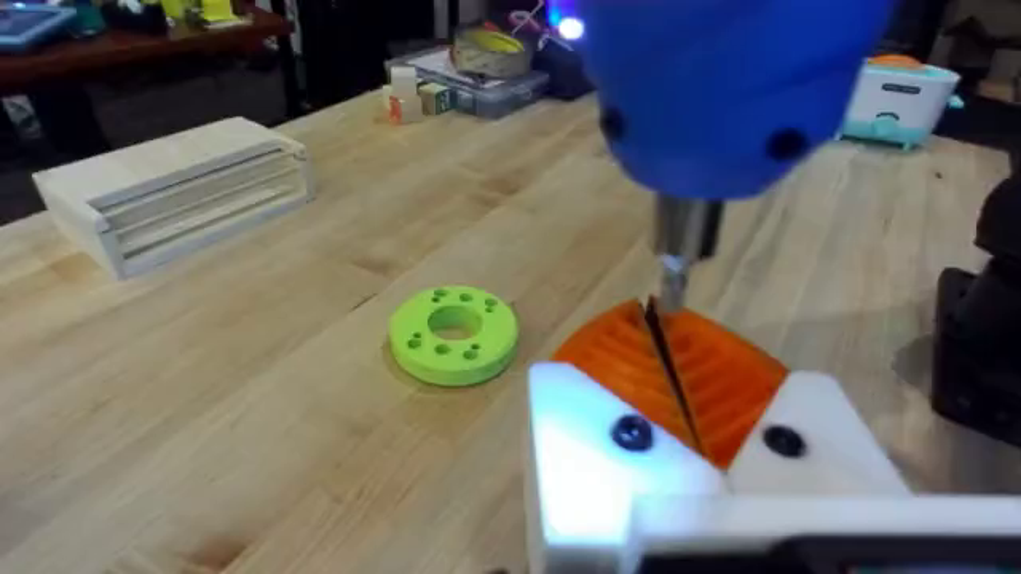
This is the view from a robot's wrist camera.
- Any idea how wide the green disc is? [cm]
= 8.6
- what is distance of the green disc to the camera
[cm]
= 41.9
